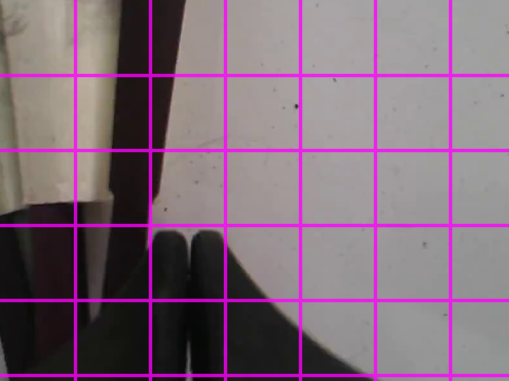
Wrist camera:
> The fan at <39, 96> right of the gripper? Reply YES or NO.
NO
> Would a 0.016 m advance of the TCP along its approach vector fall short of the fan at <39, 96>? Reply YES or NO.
YES
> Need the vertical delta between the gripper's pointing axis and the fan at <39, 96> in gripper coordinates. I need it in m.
up: 0.028
